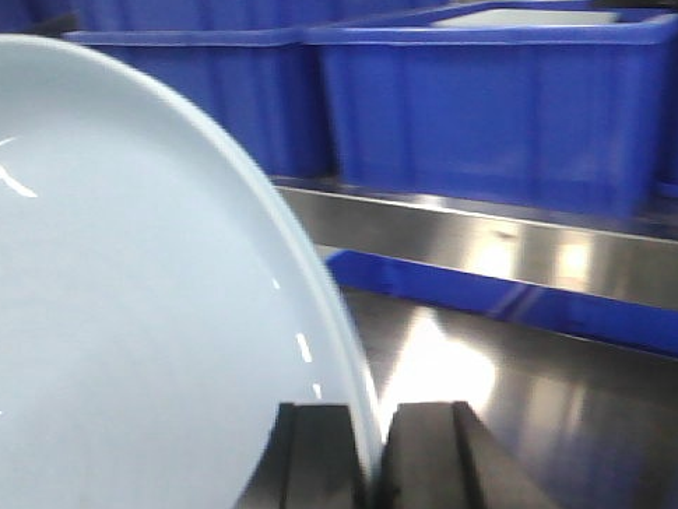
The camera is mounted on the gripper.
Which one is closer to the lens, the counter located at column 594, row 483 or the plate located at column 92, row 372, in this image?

It looks like the plate is nearer.

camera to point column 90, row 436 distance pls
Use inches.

Point column 90, row 436 sits about 7.4 in away.

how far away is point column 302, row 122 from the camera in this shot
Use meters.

Approximately 0.798 m.

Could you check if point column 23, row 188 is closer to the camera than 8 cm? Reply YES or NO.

NO

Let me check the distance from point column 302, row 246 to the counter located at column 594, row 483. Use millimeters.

It comes to 436 mm.

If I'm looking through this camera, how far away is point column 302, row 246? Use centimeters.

Its depth is about 13.1 cm.

